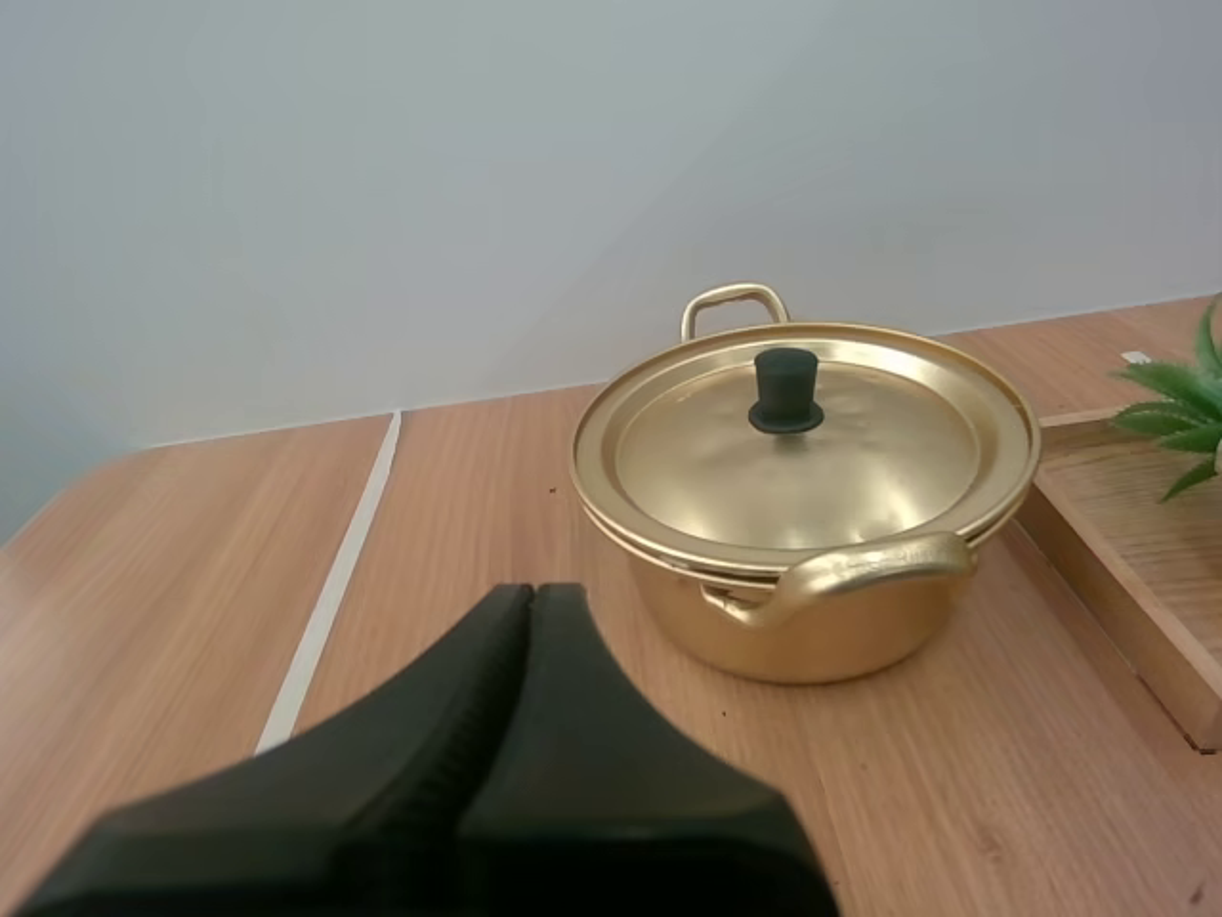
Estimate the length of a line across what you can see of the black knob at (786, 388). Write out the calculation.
Physical size ≈ 3.1 cm
Opposite edges: (786, 348), (786, 432)
Size in pixels = 432 - 348 = 84 px
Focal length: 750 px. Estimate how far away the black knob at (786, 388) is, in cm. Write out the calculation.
Distance = focal length × physical size / size in pixels = 750 × 3.1 / 84 = 27.7 cm
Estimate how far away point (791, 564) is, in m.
0.198
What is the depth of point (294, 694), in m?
0.301
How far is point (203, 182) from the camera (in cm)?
41.9
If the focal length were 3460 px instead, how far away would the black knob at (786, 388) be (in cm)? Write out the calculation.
Distance = focal length × physical size / size in pixels = 3460 × 3.1 / 84 = 127.7 cm
